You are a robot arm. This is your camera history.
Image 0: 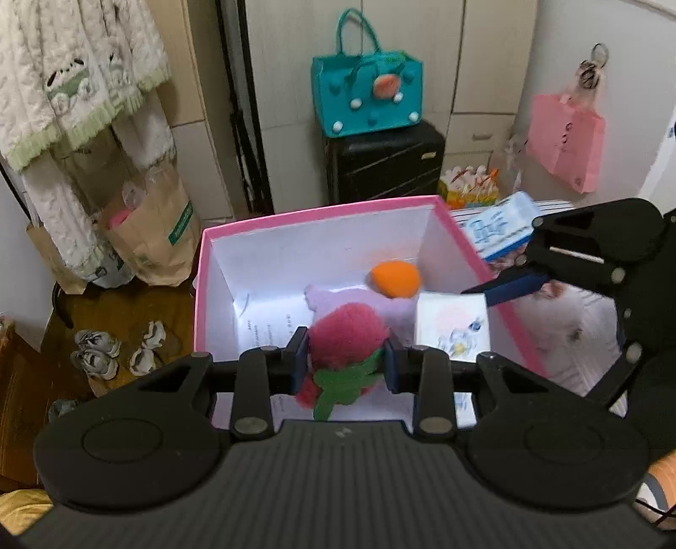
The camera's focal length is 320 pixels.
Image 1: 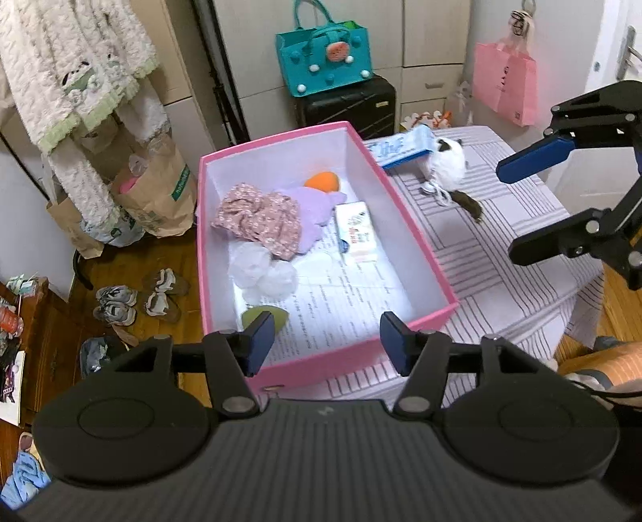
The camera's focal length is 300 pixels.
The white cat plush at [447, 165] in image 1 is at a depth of 15.7 inches.
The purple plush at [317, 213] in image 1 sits 15.4 inches from the camera.
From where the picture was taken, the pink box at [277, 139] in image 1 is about 14.7 inches away.
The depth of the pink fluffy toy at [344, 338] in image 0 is 5.5 inches.
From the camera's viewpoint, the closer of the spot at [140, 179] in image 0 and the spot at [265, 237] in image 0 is the spot at [265, 237] in image 0.
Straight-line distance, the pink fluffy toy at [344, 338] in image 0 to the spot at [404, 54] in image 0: 37.0 inches.
